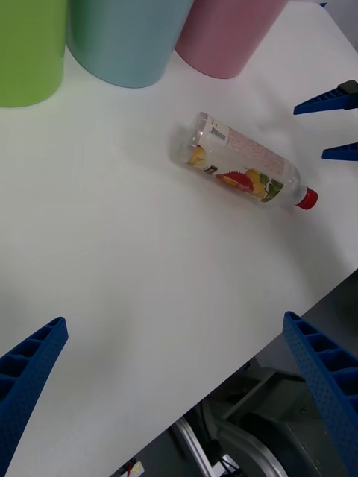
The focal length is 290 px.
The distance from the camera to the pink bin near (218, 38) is 17.5 in.
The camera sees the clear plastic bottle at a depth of 14.7 in.
